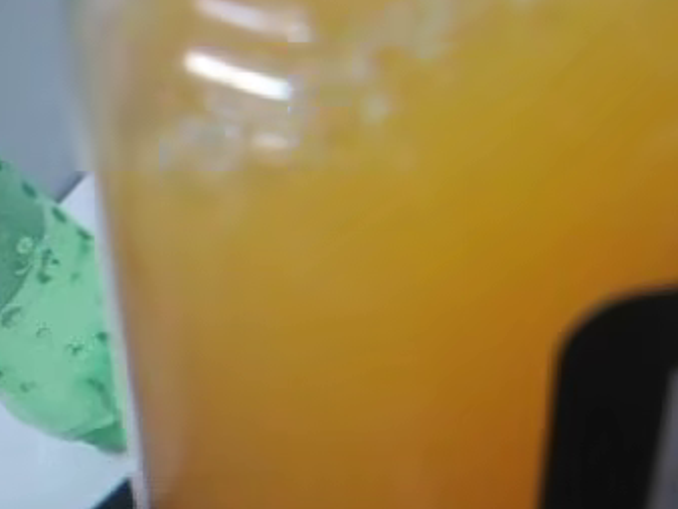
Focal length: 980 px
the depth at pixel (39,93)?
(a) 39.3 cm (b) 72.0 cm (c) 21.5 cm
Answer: a
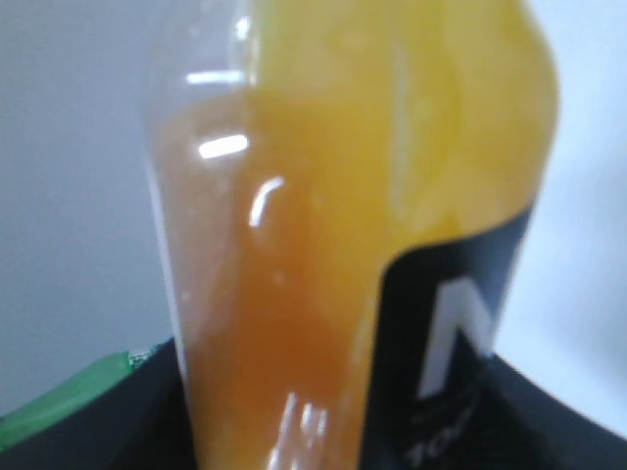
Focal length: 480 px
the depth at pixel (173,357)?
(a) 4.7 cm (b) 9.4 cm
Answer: b
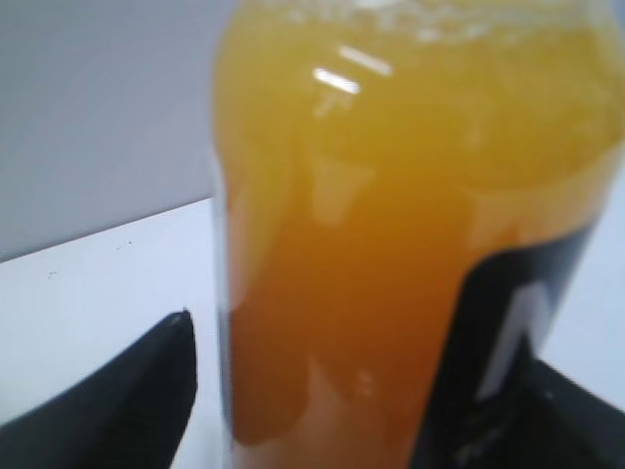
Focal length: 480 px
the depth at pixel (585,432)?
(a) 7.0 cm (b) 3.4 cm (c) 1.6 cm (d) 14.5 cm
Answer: a
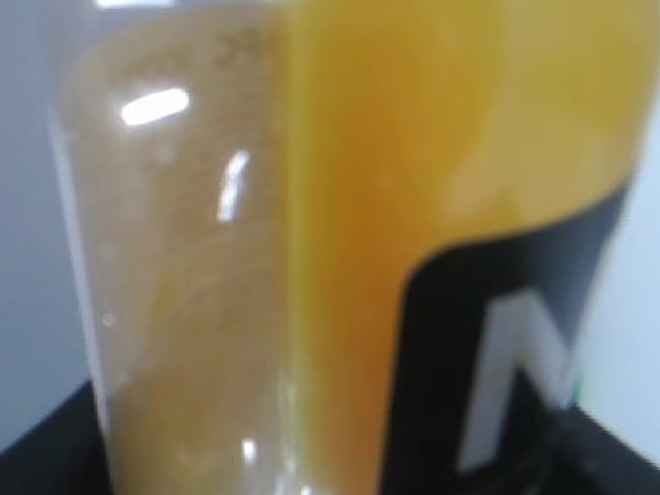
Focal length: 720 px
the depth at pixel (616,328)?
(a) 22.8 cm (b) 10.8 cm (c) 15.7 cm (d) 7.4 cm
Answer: a
